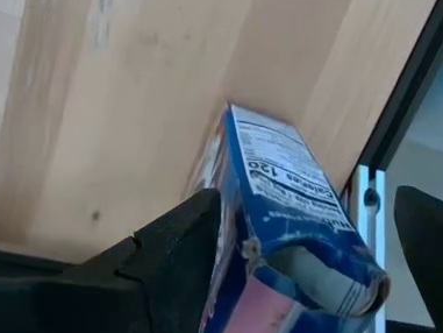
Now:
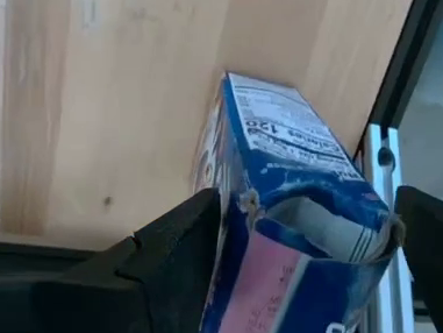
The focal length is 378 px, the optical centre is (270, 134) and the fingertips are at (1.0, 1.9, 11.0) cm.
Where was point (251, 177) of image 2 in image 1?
[253, 223]
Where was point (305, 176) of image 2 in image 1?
[304, 228]
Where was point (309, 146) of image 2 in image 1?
[305, 191]
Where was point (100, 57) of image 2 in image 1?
[107, 76]
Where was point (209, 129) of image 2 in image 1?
[208, 158]
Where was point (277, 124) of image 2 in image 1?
[277, 166]
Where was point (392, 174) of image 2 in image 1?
[376, 215]
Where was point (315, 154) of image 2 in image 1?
[311, 200]
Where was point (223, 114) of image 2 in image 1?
[225, 147]
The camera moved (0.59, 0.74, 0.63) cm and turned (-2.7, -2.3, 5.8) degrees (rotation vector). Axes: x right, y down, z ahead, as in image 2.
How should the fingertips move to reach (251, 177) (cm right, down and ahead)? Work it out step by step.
Match in image 1: (253, 223)
Lens distortion: small
Corrected for the turn = (253, 223) rotated by (2.7, 2.3, -5.8) degrees = (276, 205)
Disparity in y = 205 - 177 = 28 px
Pixels from centre = 205 - 134 = 71 px
Depth = (focal length * move down - pixels from centre * move ahead) / disparity = (378 * 0.74 - 71 * 0.63) / 28 = (279.72 - 44.73) / 28 = 234.99 / 28 = 8.4 cm
Right of the camera = (x - centre x) * depth / focal length = (251 - 270) * 8.4 / 378 = -0.4 cm
Down from the camera = (y - centre y) * depth / focal length = (177 - 134) * 8.4 / 378 = 1.0 cm
From the fingertips = (right, down, depth) - fingertips = (-0.4, 1.0, 8.4) - (1.0, 1.9, 11.0) = (-1.4, -0.9, -2.6) cm
Between the fingers? maybe
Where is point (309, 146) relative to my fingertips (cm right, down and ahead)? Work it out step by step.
Match in image 1: (305, 191)
Lens distortion: small
Corrected for the turn = (305, 191) rotated by (2.7, 2.3, -5.8) degrees = (325, 169)
Disparity in y = 169 - 146 = 23 px
Pixels from centre = 169 - 134 = 35 px
Depth = (focal length * move down - pixels from centre * move ahead) / disparity = (378 * 0.74 - 35 * 0.63) / 23 = (279.72 - 22.05) / 23 = 257.67 / 23 = 11.2 cm
Right of the camera = (x - centre x) * depth / focal length = (309 - 270) * 11.2 / 378 = 1.2 cm
Down from the camera = (y - centre y) * depth / focal length = (146 - 134) * 11.2 / 378 = 0.4 cm
From the fingertips = (right, down, depth) - fingertips = (1.2, 0.4, 11.2) - (1.0, 1.9, 11.0) = (0.2, -1.5, 0.2) cm
Between the fingers? maybe
